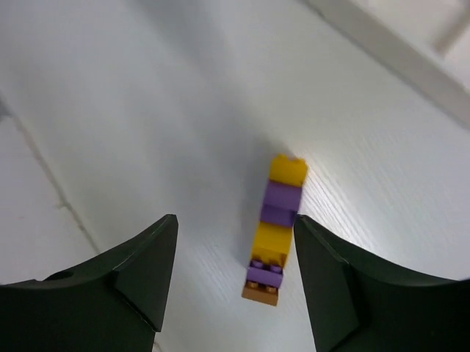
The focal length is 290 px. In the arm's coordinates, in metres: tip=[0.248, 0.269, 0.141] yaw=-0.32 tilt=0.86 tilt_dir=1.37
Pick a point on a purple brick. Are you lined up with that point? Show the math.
Purple brick: pixel (281, 196)
Going straight down, the gripper lands at: (258, 198)
Gap right in the image ≈ 0.024 m
Gap up in the image ≈ 0.007 m
Image right, in the arm's axes = (cos(yaw), sin(yaw)) = (cos(-0.32), sin(-0.32)) = (0.949, -0.315)
Image up, in the arm's axes = (-sin(yaw), cos(yaw)) = (0.315, 0.949)
Move = gap right × image right + gap up × image up = 0.024 × (0.949, -0.315) + 0.007 × (0.315, 0.949) = (0.025, -0.001) m
Goal = tip + move = (0.248, 0.269) + (0.025, -0.001) = (0.273, 0.268) m
Distance to move = √(0.025² + (-0.001)²) = 0.025 m
Lined up (within 0.02 m)? 0.025 ≥ 0.02, so no
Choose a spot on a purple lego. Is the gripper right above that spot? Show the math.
Purple lego: pixel (263, 276)
Going straight down, the gripper lands at: (258, 198)
Gap right in the image ≈ 0.009 m
Gap up in the image ≈ -0.062 m
Image right, in the arm's axes = (cos(yaw), sin(yaw)) = (cos(-0.32), sin(-0.32)) = (0.949, -0.315)
Image up, in the arm's axes = (-sin(yaw), cos(yaw)) = (0.315, 0.949)
Move = gap right × image right + gap up × image up = 0.009 × (0.949, -0.315) + (-0.062) × (0.315, 0.949) = (-0.011, -0.062) m
Goal = tip + move = (0.248, 0.269) + (-0.011, -0.062) = (0.237, 0.207) m
Distance to move = √((-0.011)² + (-0.062)²) = 0.063 m
Lined up (within 0.02 m)? 0.063 ≥ 0.02, so no
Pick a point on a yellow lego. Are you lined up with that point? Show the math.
Yellow lego: pixel (289, 171)
Going straight down, the gripper lands at: (258, 198)
Gap right in the image ≈ 0.031 m
Gap up in the image ≈ 0.027 m
Image right, in the arm's axes = (cos(yaw), sin(yaw)) = (cos(-0.32), sin(-0.32)) = (0.949, -0.315)
Image up, in the arm's axes = (-sin(yaw), cos(yaw)) = (0.315, 0.949)
Move = gap right × image right + gap up × image up = 0.031 × (0.949, -0.315) + 0.027 × (0.315, 0.949) = (0.038, 0.016) m
Goal = tip + move = (0.248, 0.269) + (0.038, 0.016) = (0.286, 0.285) m
Distance to move = √(0.038² + 0.016²) = 0.041 m
Lined up (within 0.02 m)? 0.041 ≥ 0.02, so no
